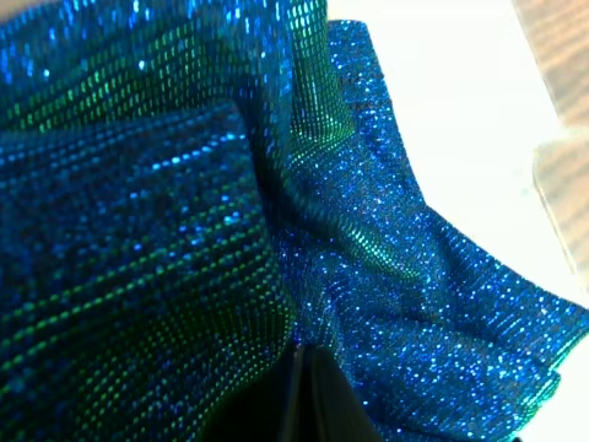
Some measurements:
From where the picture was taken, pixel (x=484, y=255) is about 12.3 centimeters away.
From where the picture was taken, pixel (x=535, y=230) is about 13.5 centimeters away.
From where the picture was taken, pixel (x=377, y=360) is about 11.0 centimeters away.
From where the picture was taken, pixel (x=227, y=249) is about 9.2 centimeters away.
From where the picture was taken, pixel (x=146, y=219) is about 8.7 centimeters away.
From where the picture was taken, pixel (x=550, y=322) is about 12.2 centimeters away.
